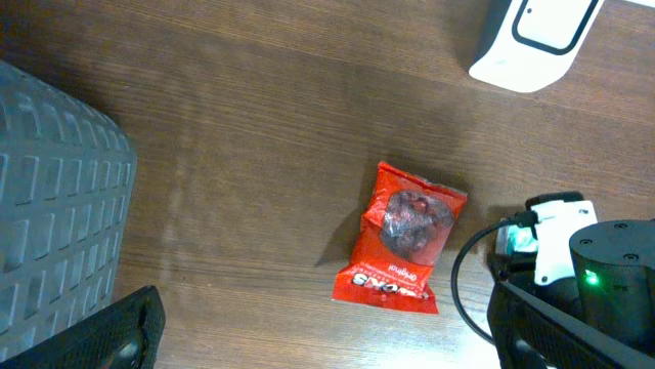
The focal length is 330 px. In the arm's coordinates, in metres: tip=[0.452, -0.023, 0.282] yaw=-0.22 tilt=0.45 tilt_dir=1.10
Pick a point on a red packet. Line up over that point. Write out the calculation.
Red packet: pixel (415, 206)
Where the gripper would land: (297, 209)
Gap right in the image ≈ 0.129 m
Gap up in the image ≈ 0.007 m
Image right, in the arm's axes = (cos(yaw), sin(yaw)) = (cos(-0.22), sin(-0.22)) = (0.976, -0.218)
Image up, in the arm's axes = (-sin(yaw), cos(yaw)) = (0.218, 0.976)
Move = gap right × image right + gap up × image up = 0.129 × (0.976, -0.218) + 0.007 × (0.218, 0.976) = (0.127, -0.021) m
Target = tip + move = (0.452, -0.023) + (0.127, -0.021) = (0.579, -0.044) m
Length of the move = √(0.127² + (-0.021)²) = 0.129 m
Lined up before moving (within 0.02 m)? 0.129 ≥ 0.02, so no
